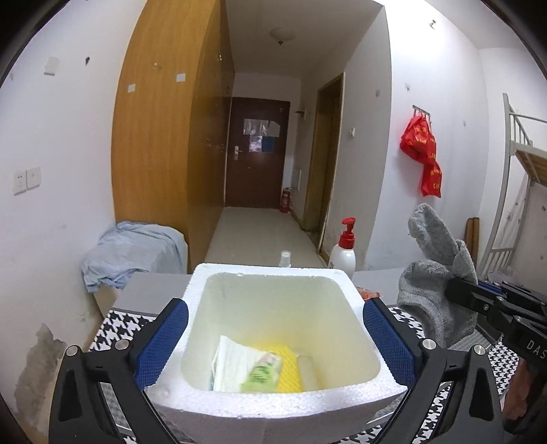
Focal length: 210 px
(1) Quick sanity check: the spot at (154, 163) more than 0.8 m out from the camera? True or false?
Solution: true
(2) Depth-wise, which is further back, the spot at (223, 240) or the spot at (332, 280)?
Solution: the spot at (223, 240)
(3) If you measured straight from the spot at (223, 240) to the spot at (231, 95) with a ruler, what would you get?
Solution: roughly 2.58 m
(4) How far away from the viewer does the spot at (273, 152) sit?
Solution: roughly 3.58 m
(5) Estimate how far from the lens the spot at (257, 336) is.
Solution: roughly 0.26 m
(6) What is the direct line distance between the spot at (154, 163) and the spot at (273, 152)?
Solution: roughly 2.78 m
